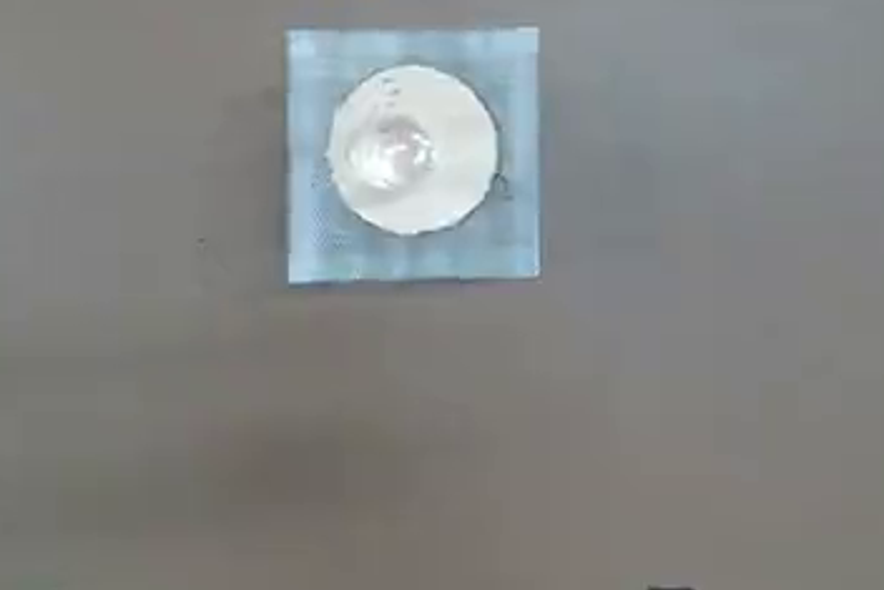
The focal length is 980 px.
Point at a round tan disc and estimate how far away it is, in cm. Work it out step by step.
Position in the image: (410, 151)
Opposite edges: (352, 91), (471, 210)
Size in the image = sqrt((471 - 352)^2 + (210 - 91)^2) = 168 px
True size: about 8.4 cm
Distance = focal length * true size / size in the image = 980 * 8.4 / 168 = 49.0 cm
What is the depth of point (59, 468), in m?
0.633
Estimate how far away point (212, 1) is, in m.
0.606
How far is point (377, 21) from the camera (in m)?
0.605
